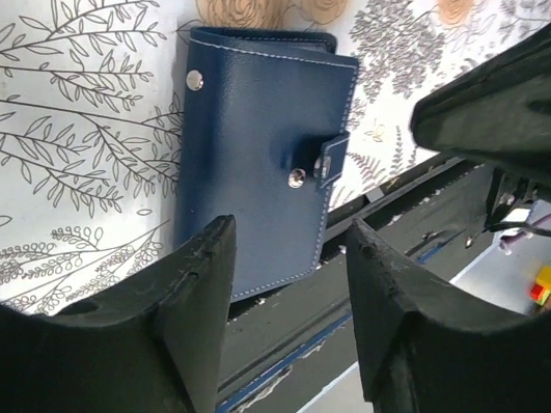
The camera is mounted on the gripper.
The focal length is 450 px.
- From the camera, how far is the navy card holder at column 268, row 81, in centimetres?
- 15.8 cm
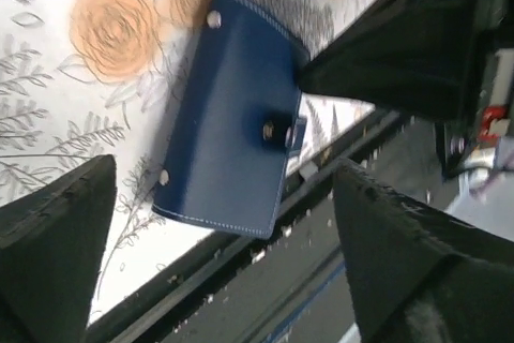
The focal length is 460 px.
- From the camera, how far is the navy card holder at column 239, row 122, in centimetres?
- 21.7 cm
